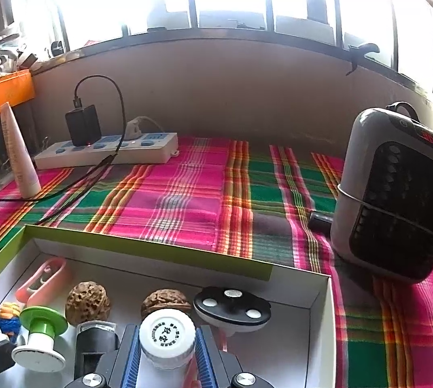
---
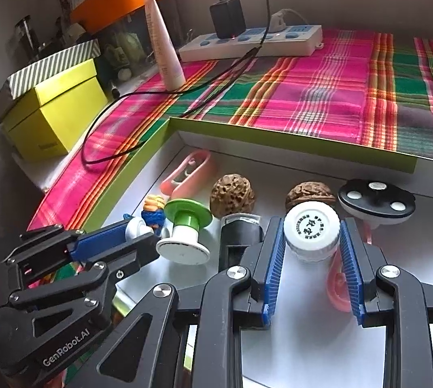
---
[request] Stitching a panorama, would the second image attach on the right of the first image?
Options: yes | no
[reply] no
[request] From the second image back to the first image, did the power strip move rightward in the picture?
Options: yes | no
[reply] no
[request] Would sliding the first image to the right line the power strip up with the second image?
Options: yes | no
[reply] yes
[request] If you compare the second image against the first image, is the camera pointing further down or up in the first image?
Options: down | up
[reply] up
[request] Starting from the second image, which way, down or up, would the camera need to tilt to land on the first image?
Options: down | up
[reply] up
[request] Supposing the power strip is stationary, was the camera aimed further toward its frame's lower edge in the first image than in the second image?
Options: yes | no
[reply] no
